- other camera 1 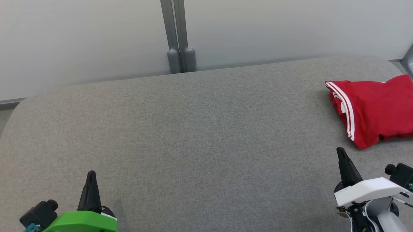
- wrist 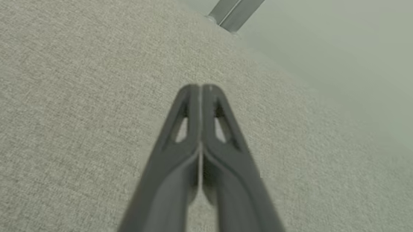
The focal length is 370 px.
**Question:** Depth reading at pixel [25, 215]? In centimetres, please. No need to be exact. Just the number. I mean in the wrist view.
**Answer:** 18

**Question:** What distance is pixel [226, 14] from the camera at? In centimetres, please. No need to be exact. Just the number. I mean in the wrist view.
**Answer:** 76

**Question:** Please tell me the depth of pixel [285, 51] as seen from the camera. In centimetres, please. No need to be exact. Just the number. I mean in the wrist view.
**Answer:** 80

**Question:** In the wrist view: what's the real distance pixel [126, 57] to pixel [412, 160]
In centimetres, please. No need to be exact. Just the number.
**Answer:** 46

